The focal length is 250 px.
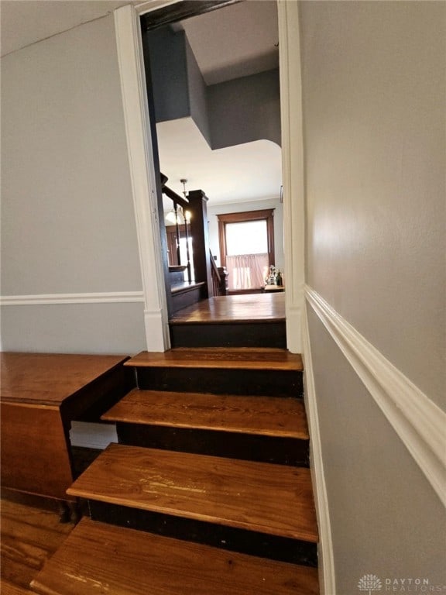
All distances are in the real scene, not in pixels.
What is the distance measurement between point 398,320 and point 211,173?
4230 millimetres

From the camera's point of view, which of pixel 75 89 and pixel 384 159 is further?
pixel 75 89

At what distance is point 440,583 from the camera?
0.22 meters

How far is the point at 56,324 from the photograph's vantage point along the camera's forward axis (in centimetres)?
196

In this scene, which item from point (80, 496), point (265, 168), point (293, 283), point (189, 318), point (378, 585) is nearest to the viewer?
point (378, 585)

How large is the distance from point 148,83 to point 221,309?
1613mm

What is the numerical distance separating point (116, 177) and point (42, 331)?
4.36ft

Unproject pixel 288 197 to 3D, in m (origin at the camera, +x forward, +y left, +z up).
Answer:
(1.40, -0.36, 0.55)

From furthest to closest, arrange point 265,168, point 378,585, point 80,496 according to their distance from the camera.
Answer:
point 265,168 > point 80,496 > point 378,585

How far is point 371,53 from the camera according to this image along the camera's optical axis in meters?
0.34

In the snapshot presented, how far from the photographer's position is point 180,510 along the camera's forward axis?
3.01 ft

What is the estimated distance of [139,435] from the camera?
130cm

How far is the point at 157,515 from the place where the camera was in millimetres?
1005

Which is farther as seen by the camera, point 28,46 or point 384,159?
point 28,46

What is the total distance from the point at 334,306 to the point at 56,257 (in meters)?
1.97

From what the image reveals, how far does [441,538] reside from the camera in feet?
0.69

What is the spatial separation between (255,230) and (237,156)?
3.38m

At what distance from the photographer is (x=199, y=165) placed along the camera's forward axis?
11.6ft

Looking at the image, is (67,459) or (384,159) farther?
(67,459)

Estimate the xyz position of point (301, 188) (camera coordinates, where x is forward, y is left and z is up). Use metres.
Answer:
(1.36, -0.42, 0.58)

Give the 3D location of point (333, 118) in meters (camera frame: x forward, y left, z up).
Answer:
(0.57, -0.25, 0.40)

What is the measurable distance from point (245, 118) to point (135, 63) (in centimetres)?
161

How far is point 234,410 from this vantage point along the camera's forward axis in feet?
4.20
